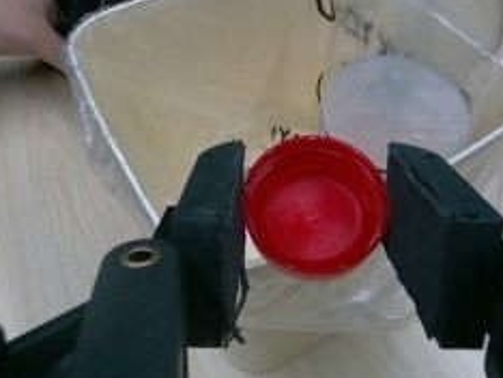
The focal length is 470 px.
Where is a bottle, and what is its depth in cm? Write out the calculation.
Position in the image: (413, 63)
Edges: (339, 15), (501, 36)
Size in pixels = √((501 − 339)² + (36 − 15)²) = 163 px
Real size ≈ 5.2 cm
Depth = focal length × real size / size in pixels = 470 × 5.2 / 163 = 15.0 cm
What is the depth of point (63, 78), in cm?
41.1
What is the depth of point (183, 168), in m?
0.316
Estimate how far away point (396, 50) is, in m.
0.147
